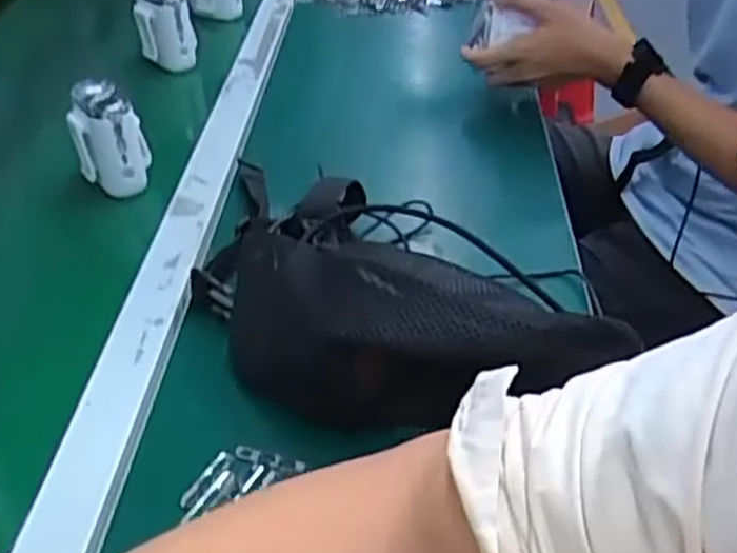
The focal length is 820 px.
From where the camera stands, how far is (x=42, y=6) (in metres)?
1.268

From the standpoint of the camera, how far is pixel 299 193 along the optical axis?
4.871ft

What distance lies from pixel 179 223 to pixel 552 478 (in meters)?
0.487

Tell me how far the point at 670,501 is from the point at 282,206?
1.273m

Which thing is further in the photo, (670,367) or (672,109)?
(672,109)

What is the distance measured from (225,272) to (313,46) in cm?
68.7

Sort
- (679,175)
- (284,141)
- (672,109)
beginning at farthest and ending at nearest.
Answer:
1. (284,141)
2. (679,175)
3. (672,109)

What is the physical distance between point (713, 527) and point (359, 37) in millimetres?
1027

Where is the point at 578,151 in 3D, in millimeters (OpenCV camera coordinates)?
(266, -158, 1034)

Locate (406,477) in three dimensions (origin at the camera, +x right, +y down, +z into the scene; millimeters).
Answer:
(16, 82, 333)

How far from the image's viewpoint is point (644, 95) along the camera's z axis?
0.785 metres

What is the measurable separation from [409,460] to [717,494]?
0.133 m

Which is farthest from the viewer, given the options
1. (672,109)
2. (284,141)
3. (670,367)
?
(284,141)

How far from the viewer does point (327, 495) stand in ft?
1.085

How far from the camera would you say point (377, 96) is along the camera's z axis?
1.313 m

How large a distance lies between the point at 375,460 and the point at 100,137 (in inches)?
18.68

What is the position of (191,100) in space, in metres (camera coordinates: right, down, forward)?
(-0.205, -0.204, 0.983)

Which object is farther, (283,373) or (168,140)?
(168,140)

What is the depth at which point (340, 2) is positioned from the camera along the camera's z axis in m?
1.145

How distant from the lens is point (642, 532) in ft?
0.851

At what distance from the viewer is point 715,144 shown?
80.1 centimetres

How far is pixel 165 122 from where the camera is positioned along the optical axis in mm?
972
